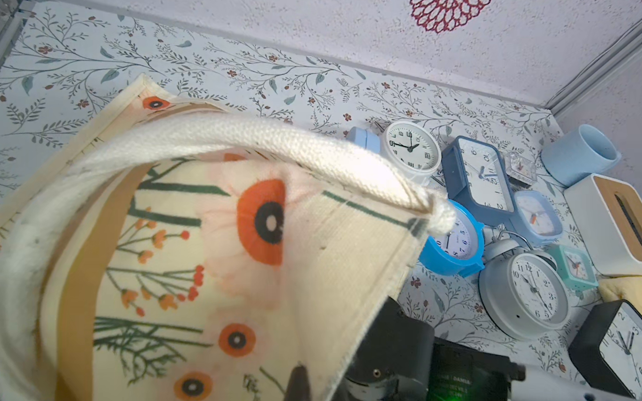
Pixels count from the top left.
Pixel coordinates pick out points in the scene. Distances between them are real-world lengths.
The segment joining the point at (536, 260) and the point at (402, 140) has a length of 0.256 metres.
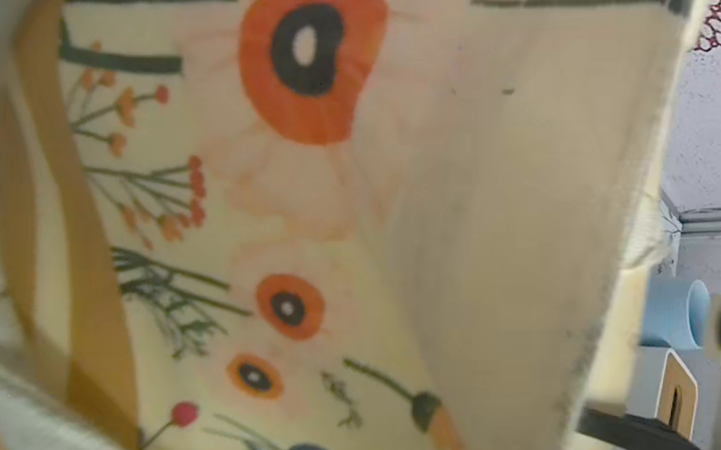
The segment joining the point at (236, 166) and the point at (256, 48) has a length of 0.021 metres.
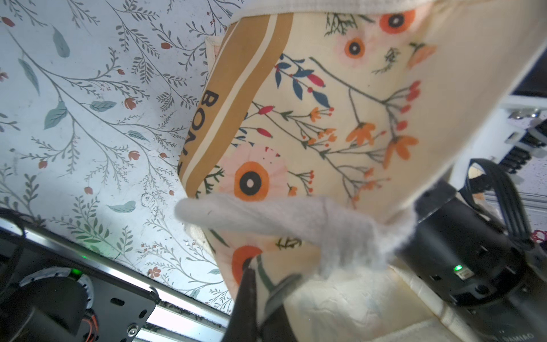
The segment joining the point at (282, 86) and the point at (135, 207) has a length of 0.218 metres.
